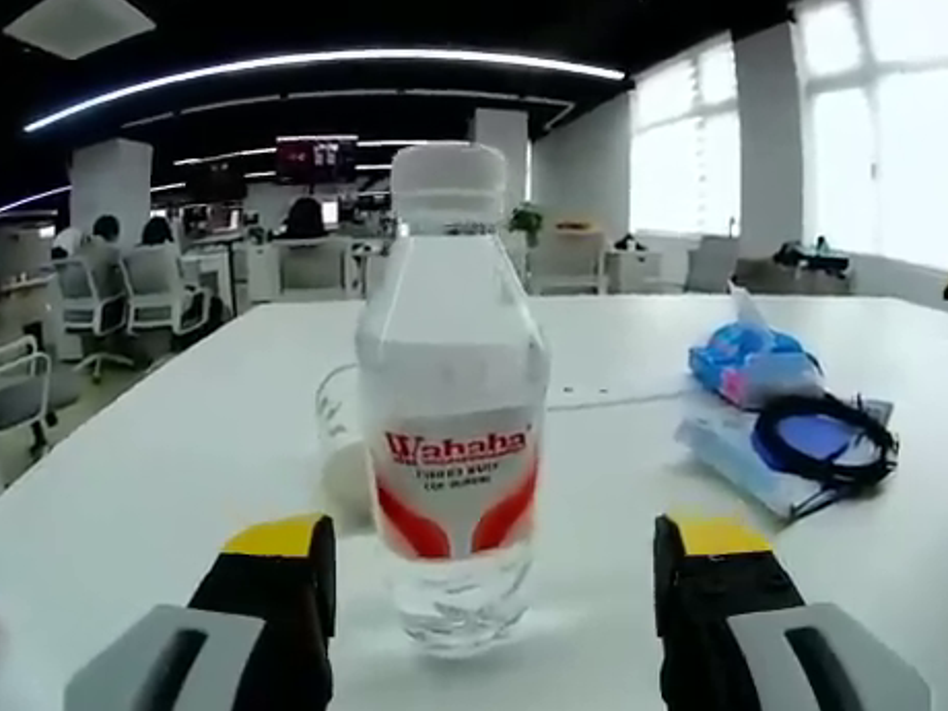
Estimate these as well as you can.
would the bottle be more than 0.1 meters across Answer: No.
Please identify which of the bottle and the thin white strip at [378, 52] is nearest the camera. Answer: bottle
